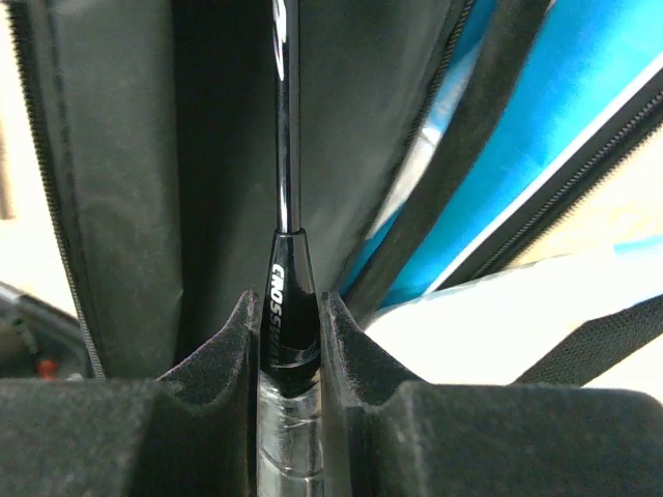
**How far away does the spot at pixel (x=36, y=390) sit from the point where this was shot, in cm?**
About 3.2 centimetres

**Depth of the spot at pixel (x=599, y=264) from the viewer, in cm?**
About 16.2 centimetres

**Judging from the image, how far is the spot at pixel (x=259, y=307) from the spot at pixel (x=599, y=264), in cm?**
About 11.9 centimetres

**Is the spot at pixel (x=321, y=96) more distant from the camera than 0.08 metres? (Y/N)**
Y

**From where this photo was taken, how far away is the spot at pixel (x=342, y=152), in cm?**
About 20.2 centimetres

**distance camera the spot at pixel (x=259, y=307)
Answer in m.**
About 0.129 metres

